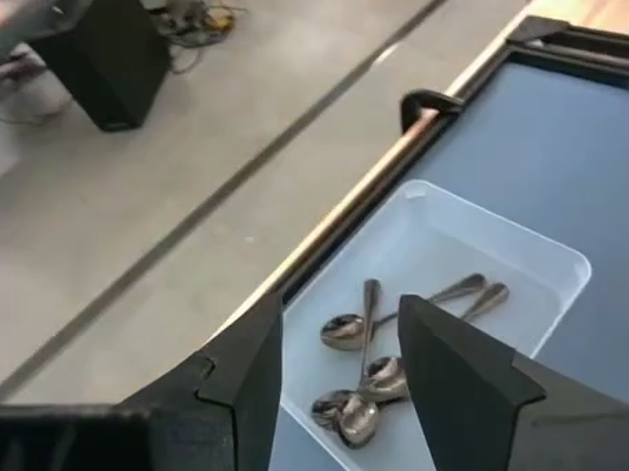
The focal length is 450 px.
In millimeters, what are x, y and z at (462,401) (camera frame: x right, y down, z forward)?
(24, 27, 74)

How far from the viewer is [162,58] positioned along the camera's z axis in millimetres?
2477

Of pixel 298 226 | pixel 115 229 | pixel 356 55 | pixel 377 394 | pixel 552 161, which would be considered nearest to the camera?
pixel 377 394

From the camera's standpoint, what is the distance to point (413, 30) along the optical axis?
2.20m

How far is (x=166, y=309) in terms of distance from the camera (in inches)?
62.96

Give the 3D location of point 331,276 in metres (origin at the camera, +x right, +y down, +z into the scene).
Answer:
(0.017, 0.040, 0.444)

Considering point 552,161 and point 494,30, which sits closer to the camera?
point 552,161

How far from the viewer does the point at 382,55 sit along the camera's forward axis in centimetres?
214.4

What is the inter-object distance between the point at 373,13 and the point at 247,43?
71.1cm

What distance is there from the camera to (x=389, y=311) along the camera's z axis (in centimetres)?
45.3

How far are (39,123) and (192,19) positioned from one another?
1121mm

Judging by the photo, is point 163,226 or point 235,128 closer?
point 163,226

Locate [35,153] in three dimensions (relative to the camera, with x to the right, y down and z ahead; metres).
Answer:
(-1.526, -0.447, 2.377)

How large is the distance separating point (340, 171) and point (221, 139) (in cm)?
63.7

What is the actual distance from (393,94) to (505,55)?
140.4 centimetres

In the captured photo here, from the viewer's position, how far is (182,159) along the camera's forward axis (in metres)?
2.05

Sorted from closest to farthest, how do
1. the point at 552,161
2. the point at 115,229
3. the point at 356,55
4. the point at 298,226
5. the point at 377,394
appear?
1. the point at 377,394
2. the point at 552,161
3. the point at 298,226
4. the point at 115,229
5. the point at 356,55

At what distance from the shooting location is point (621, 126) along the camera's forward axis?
0.52m

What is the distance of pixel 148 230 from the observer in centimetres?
184.2

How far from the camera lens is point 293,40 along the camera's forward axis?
242.2 cm

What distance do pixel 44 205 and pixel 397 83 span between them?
1.76 m

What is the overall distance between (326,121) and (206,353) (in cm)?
197.1

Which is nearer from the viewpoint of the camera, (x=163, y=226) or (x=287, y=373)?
(x=287, y=373)
